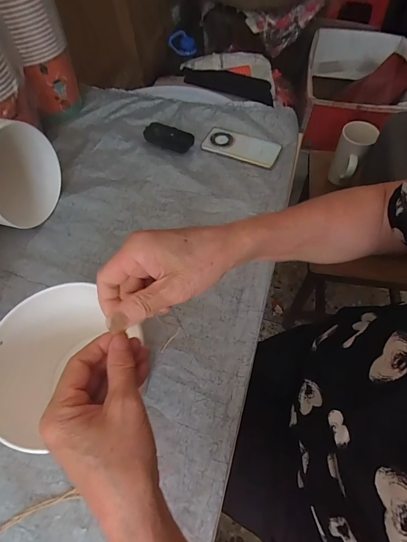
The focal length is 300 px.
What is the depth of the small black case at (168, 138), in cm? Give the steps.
Edges: (143, 130), (192, 145)
Actual size ≈ 11.2 cm
Apparent size = √((192 - 143)² + (145 - 130)²) = 51 px
Distance = focal length · actual size / apparent size = 300 · 11.2 / 51 = 65.9 cm
